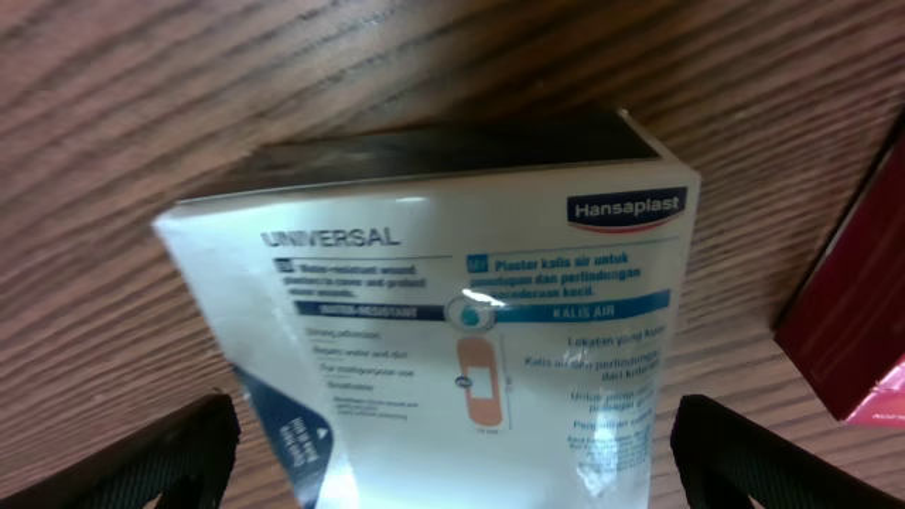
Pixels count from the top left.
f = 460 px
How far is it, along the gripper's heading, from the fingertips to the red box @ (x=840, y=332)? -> 1.6 cm
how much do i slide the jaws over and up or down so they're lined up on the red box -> right by 9.0 cm; up by 1.1 cm
